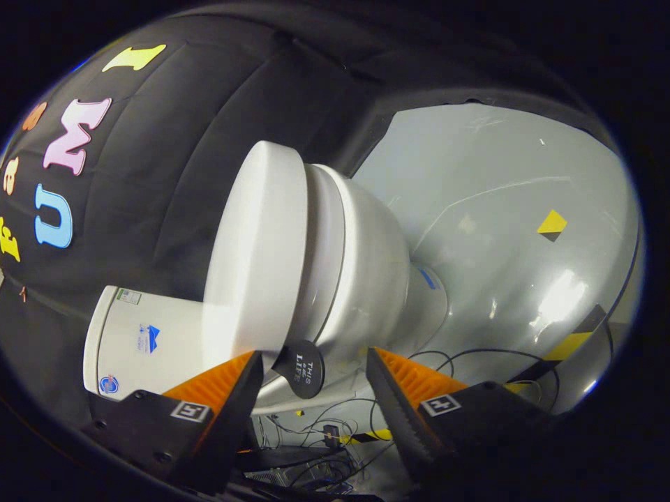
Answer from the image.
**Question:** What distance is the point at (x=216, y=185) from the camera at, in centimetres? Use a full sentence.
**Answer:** In camera coordinates, the point at (x=216, y=185) has a depth of 68.8 centimetres.

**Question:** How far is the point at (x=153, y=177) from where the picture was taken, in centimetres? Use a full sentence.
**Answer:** The camera sees the point at (x=153, y=177) at a depth of 55.6 centimetres.

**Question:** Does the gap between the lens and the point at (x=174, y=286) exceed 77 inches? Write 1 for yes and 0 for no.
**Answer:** 0

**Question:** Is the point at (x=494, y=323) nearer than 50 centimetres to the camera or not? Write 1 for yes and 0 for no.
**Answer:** 1

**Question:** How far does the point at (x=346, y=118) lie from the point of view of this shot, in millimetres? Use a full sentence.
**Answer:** The camera is separated from the point at (x=346, y=118) by 719 millimetres.

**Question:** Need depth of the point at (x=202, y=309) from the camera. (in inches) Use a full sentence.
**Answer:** The camera sees the point at (x=202, y=309) at a depth of 17.6 inches.

